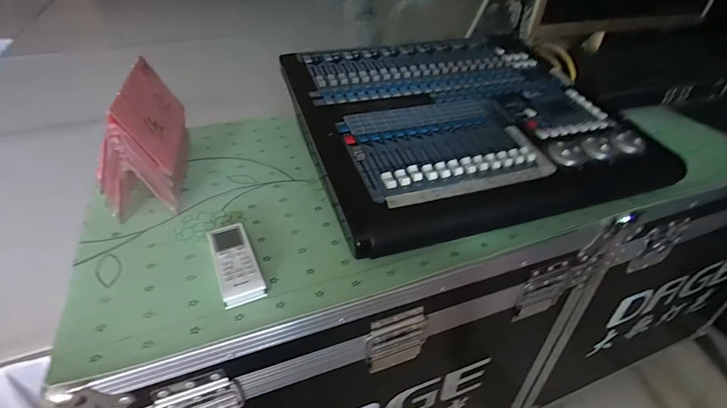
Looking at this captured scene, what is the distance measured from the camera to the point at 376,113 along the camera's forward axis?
0.610 meters

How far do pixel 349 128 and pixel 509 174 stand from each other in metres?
0.233

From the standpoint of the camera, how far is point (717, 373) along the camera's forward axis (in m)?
1.241

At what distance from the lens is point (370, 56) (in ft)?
2.457

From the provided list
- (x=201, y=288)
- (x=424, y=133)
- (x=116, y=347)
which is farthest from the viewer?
(x=424, y=133)

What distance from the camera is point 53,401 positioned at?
35.4 cm

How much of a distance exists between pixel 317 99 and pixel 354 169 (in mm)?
172

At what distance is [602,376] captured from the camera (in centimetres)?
108.5

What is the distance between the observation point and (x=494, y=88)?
695mm

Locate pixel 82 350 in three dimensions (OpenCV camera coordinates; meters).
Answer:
(-0.268, 0.140, 0.376)

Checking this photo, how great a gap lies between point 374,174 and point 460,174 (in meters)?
0.112

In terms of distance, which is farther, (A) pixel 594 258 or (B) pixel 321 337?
(A) pixel 594 258

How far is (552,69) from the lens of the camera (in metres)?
0.799

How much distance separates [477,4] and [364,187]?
1.116 meters

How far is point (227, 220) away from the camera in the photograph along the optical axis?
1.780 ft

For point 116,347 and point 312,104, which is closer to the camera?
point 116,347

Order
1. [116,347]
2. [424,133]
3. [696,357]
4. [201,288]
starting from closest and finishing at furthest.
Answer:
1. [116,347]
2. [201,288]
3. [424,133]
4. [696,357]

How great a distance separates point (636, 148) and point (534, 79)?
0.218 metres

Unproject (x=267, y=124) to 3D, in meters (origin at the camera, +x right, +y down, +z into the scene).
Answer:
(-0.188, -0.155, 0.772)

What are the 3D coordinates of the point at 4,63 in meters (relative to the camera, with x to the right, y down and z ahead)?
(-1.617, -0.634, 1.776)

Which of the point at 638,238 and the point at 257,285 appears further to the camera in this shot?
the point at 638,238

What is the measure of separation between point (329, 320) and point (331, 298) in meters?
0.025

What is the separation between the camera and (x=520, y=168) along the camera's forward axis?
0.544 metres
